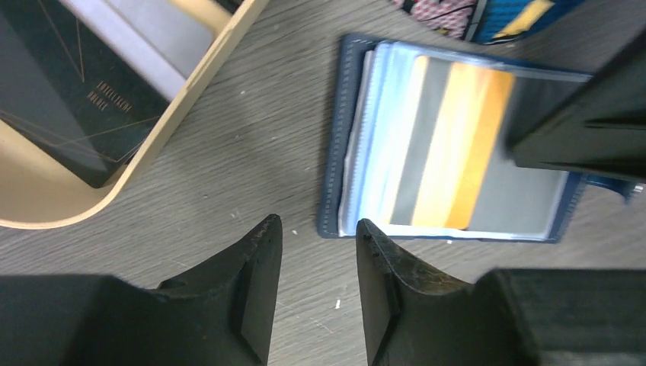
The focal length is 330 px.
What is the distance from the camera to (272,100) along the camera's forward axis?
158 millimetres

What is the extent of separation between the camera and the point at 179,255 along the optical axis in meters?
0.177

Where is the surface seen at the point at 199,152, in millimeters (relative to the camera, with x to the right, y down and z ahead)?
(-60, -16, 161)

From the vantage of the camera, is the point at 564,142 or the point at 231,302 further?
the point at 564,142

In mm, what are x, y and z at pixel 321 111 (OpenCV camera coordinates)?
(-1, -36, 163)

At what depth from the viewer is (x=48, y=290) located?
0.033 metres

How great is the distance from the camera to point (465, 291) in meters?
0.041

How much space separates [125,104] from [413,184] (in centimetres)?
14.0

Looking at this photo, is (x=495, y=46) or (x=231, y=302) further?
(x=495, y=46)

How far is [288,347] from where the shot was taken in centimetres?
20.9

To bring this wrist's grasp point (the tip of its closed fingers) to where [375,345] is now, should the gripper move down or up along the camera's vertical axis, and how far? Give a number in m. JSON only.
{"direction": "down", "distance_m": 0.026}

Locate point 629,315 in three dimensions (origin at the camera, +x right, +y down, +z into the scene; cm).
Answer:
(3.0, 1.2, 3.1)

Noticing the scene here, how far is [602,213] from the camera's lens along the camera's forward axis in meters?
0.210

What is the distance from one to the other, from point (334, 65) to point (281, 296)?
13.2 cm

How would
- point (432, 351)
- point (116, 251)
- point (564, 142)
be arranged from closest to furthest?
point (432, 351)
point (564, 142)
point (116, 251)

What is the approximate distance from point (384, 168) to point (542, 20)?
0.106 metres

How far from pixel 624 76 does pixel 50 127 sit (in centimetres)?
22.7

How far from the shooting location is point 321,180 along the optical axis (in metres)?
0.175

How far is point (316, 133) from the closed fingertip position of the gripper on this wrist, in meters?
0.047

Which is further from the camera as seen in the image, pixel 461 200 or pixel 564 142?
pixel 461 200

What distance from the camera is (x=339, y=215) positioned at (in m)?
0.176

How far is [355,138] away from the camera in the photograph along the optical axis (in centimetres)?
16.3

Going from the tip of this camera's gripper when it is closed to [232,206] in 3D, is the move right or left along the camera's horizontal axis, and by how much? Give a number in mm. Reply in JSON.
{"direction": "left", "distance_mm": 45}

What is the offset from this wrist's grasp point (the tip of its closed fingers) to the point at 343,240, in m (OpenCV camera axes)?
(0.014, 0.014, 0.039)

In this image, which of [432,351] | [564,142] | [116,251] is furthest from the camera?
[116,251]

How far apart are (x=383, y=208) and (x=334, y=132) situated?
48 mm

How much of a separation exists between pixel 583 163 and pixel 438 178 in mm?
64
